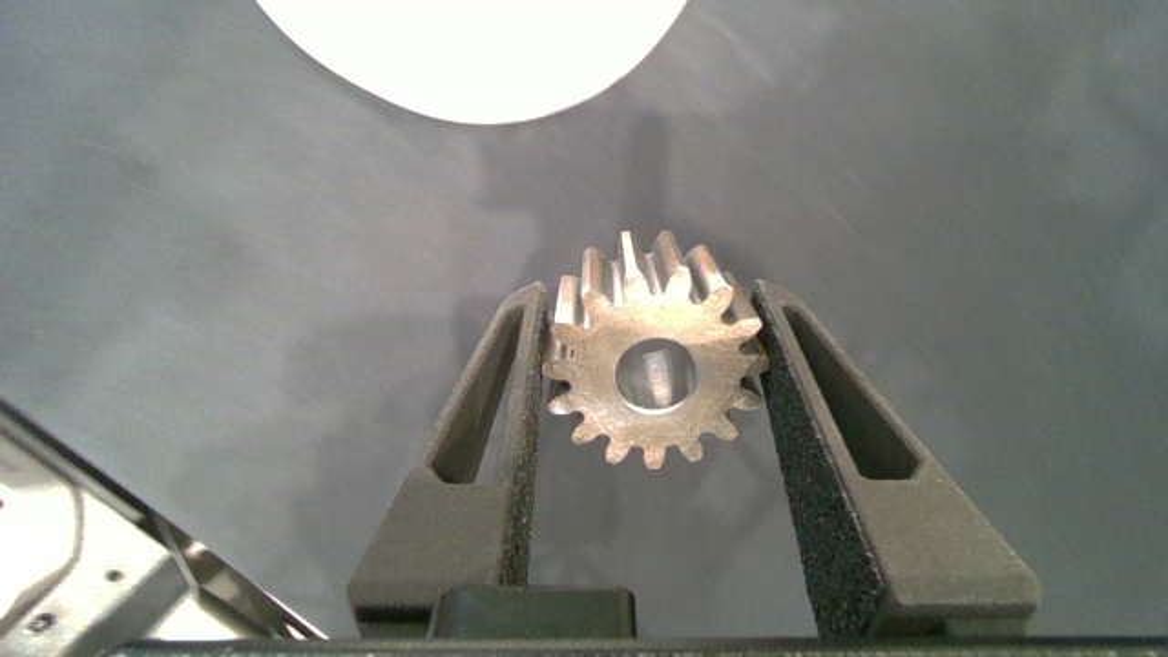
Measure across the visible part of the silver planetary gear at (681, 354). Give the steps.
True span: about 3.8 cm
Endpoints: (552, 330), (762, 370)
Span in the image = sqrt((762 - 552)^2 + (370 - 330)^2) = 214 px
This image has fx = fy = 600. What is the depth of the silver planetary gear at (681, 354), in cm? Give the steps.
Depth = focal length * true span / span in the image = 600 * 3.8 / 214 = 10.7 cm
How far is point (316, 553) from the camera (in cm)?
24.7
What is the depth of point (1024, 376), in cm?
21.4
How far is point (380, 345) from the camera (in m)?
0.217
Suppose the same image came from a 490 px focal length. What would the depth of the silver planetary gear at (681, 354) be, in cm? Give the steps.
Depth = focal length * true span / span in the image = 490 * 3.8 / 214 = 8.7 cm
